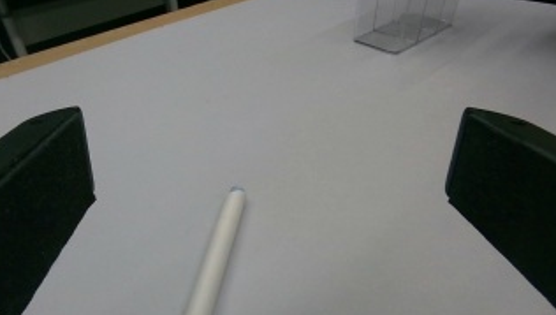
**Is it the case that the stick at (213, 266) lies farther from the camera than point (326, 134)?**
No.

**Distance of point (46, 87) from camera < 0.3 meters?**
No.

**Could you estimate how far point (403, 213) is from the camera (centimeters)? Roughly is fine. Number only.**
25

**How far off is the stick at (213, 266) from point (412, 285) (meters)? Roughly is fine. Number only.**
0.10

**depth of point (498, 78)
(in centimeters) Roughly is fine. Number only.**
39

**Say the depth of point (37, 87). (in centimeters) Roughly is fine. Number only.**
38

